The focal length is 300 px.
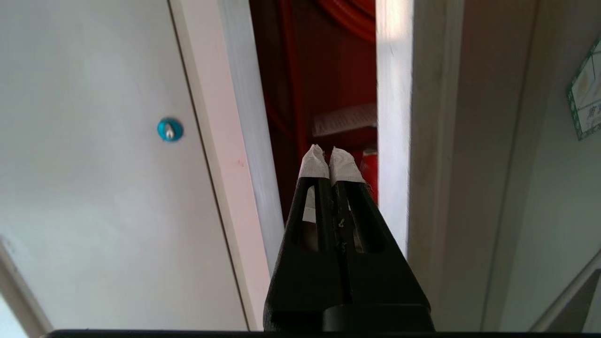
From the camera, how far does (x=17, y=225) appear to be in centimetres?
65.3

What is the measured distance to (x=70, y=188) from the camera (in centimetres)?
63.8

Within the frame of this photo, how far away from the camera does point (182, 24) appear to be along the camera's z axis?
54.6 centimetres

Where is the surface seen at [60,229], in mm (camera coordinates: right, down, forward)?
(-545, 135, 665)

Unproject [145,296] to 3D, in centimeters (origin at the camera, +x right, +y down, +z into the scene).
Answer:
(-39.5, 32.0, 74.9)

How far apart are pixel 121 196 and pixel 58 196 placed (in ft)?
0.43

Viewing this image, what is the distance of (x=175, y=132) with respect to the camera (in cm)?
61.9

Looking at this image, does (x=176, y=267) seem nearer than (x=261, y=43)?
No

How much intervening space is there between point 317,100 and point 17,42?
0.56 m

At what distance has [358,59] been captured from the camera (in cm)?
54.4

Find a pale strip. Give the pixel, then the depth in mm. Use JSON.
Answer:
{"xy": [345, 123], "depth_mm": 480}

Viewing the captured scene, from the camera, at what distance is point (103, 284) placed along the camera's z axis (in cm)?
72.5

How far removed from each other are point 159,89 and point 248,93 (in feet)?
0.96

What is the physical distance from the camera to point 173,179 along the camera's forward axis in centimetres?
65.4

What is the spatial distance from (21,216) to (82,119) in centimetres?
27.4

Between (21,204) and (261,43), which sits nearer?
(261,43)

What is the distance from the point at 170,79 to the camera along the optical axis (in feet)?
1.92
